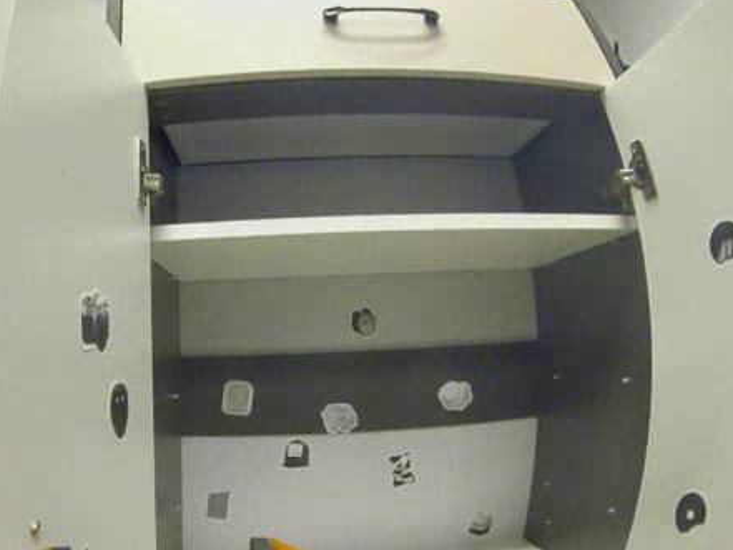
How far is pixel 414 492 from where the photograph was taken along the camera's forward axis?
1.977 feet

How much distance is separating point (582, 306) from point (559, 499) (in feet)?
0.83

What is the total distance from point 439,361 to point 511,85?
0.35m

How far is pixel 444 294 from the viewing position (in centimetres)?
64.0

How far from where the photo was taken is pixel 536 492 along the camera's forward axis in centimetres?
60.8

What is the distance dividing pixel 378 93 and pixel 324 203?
0.21m

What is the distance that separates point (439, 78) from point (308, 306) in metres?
0.33

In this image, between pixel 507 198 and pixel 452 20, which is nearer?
pixel 452 20

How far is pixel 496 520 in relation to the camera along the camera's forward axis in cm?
60.7

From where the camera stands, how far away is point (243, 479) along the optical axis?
1.976ft

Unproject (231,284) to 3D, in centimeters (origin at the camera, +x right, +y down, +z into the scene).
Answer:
(-15.8, 1.3, 61.2)

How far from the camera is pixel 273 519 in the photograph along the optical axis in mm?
601

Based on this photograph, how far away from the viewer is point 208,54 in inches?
16.44

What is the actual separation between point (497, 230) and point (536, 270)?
206 mm

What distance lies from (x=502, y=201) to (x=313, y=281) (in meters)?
0.26

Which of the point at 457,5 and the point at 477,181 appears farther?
the point at 477,181

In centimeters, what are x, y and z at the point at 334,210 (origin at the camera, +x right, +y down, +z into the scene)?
(-3.6, -8.8, 64.5)

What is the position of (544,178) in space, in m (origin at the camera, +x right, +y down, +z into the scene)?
(0.222, -0.127, 0.608)

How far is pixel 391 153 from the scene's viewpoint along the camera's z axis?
25.62 inches

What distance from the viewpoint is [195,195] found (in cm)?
61.7

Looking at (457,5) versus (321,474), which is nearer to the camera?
(457,5)
